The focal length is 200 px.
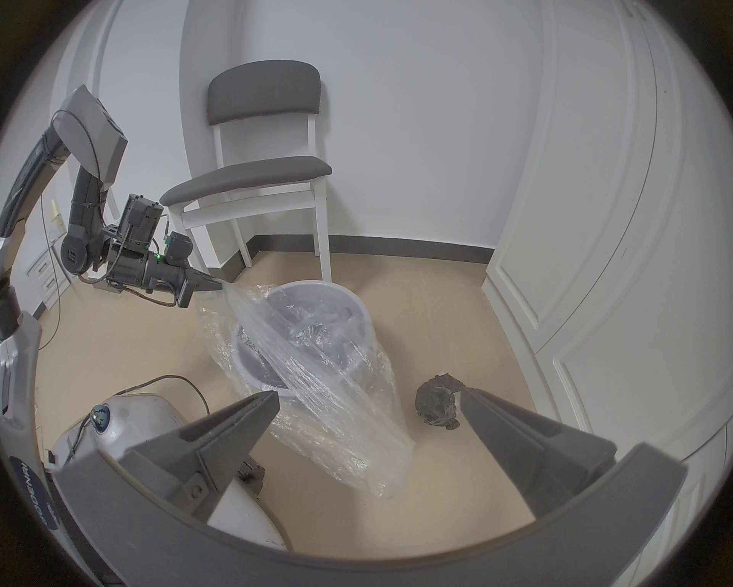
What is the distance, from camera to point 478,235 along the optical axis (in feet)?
2.776

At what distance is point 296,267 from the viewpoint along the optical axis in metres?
0.836

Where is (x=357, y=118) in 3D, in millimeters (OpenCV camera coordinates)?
(-32, -632, 562)

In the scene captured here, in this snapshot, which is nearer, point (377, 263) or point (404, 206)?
point (404, 206)

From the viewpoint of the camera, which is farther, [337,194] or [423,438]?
[337,194]

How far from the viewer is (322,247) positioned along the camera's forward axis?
0.489 metres

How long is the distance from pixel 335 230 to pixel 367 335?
2.272ft

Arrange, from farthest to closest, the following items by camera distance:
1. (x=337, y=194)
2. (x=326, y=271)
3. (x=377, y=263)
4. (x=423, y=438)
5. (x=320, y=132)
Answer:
1. (x=377, y=263)
2. (x=337, y=194)
3. (x=320, y=132)
4. (x=326, y=271)
5. (x=423, y=438)

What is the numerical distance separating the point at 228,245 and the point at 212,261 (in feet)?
0.321

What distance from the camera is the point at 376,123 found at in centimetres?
57.4

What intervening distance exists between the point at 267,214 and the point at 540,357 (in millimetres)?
1154

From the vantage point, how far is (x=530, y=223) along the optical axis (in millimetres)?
468

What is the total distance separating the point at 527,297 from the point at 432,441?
0.477 meters

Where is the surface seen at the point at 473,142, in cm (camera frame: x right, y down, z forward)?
(41.3, -58.4, 58.4)

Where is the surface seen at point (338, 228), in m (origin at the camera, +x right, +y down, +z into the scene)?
(-0.128, -0.298, 0.863)

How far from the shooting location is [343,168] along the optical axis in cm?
69.1

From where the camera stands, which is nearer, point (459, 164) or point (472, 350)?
point (472, 350)

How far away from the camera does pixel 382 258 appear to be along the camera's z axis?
3.032 feet

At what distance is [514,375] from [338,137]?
3.287 feet

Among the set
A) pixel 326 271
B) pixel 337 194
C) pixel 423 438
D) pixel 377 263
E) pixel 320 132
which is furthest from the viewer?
pixel 377 263

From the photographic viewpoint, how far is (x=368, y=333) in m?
0.296

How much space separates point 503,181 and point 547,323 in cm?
62.7

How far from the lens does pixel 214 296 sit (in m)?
0.296
